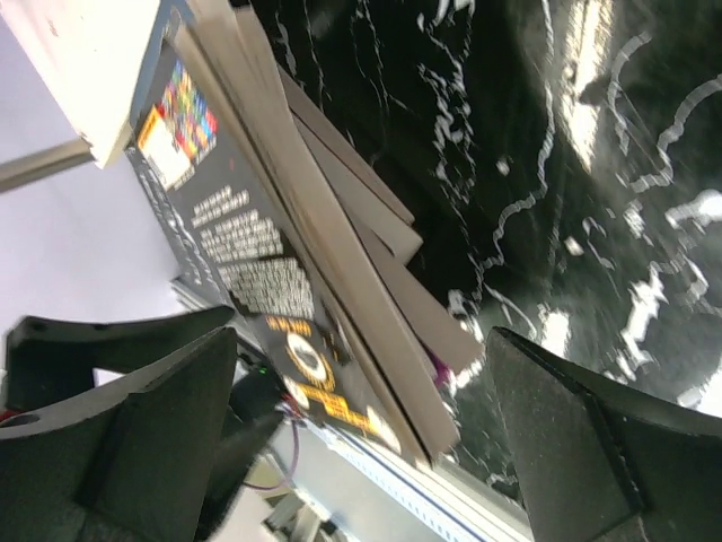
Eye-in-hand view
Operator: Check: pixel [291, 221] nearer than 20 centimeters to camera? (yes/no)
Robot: yes
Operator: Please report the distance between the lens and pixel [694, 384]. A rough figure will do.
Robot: approx. 20 centimeters
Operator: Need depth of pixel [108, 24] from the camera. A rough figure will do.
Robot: approx. 27 centimeters
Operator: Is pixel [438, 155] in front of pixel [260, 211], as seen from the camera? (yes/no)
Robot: no
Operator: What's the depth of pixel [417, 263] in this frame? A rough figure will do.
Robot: approx. 29 centimeters
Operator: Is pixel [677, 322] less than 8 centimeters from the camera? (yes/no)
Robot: no
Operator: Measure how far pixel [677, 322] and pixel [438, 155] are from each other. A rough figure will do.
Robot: approx. 13 centimeters
